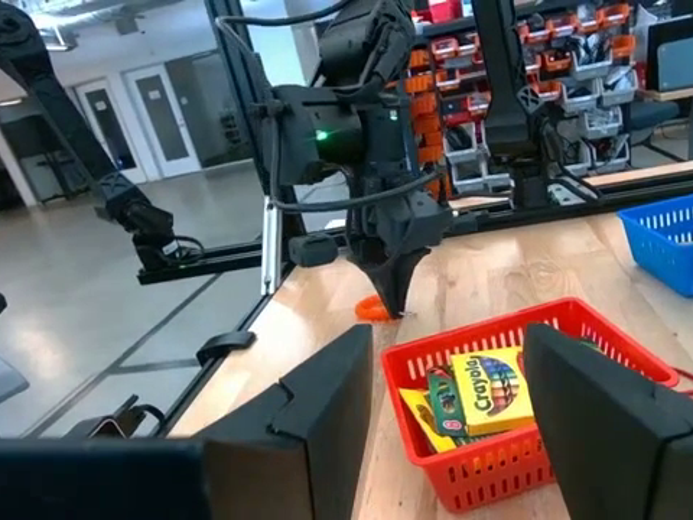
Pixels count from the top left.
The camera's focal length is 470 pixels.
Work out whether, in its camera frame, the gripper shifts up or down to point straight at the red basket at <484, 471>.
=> Down.
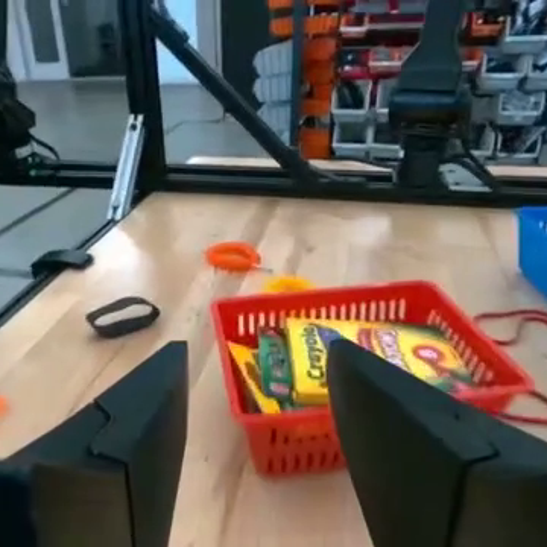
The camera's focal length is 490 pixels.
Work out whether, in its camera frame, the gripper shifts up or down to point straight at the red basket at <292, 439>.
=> Down.
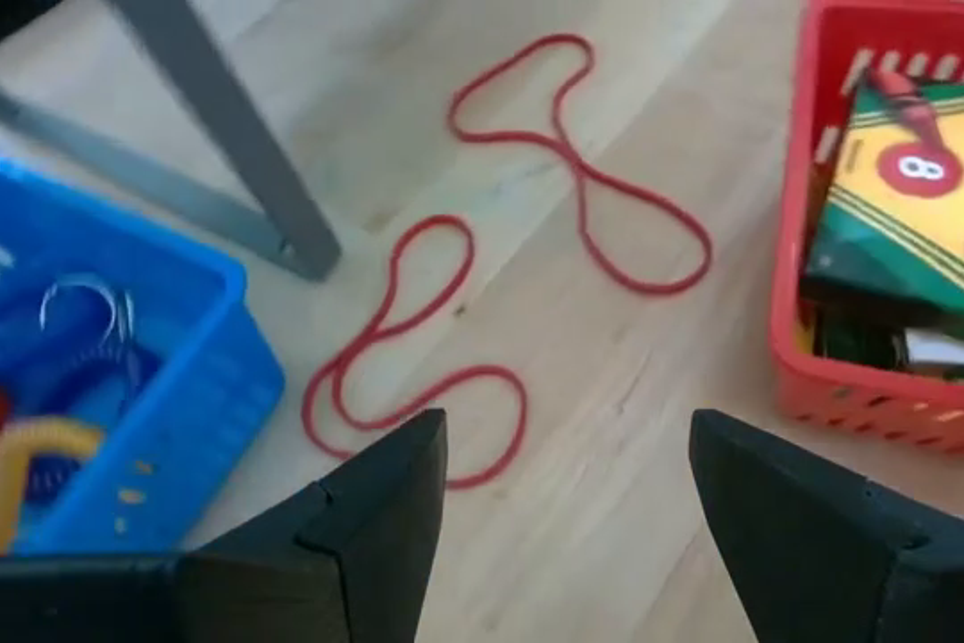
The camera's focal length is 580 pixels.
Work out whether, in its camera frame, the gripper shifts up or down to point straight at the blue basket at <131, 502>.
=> Down.
